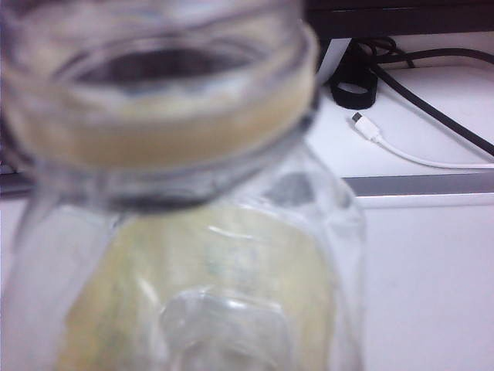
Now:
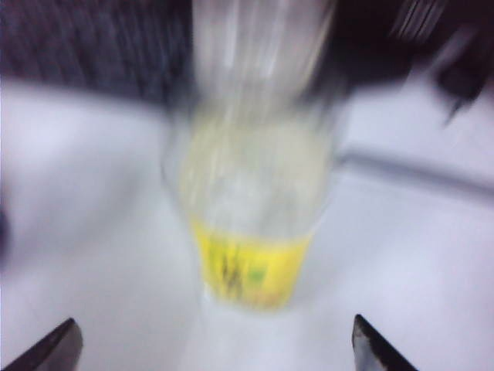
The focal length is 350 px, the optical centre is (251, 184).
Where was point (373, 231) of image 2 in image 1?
[311, 262]
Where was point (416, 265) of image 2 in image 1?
[371, 291]
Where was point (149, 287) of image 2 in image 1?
out of view
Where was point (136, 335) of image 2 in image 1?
out of view
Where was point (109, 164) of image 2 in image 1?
out of view
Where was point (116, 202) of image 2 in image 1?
out of view
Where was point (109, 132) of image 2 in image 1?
out of view
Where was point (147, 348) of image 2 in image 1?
out of view
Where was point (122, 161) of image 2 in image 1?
out of view
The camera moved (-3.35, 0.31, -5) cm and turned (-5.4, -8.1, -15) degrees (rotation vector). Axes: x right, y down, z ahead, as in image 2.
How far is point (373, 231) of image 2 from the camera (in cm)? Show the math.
Match in image 1: (311, 262)
Lens distortion: small
Without the rotation = (311, 262) rotated by (5.4, 8.1, 15) degrees = (343, 250)
Parallax in x = 343 − 373 = -30 px
Pixels from centre = 343 − 251 = 92 px
Depth = (focal length × move right − pixels from centre × move ahead) ÷ parallax = (350 × (-3.35) − 92 × (-5)) ÷ (-30) = (-1172.5 − (-460)) ÷ (-30) = -712.5 ÷ (-30) = 23.8 cm
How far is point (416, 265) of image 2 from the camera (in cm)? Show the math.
Match in image 1: (371, 291)
Lens distortion: small
Without the rotation = (371, 291) rotated by (5.4, 8.1, 15) degrees = (395, 295)
Parallax in y = 295 − 265 = 30 px
Pixels from centre = 295 − 184 = 111 px
Depth = (focal length × move down − pixels from centre × move ahead) ÷ parallax = (350 × 0.31 − 111 × (-5)) ÷ 30 = (108.5 − (-555)) ÷ 30 = 663.5 ÷ 30 = 22.1 cm
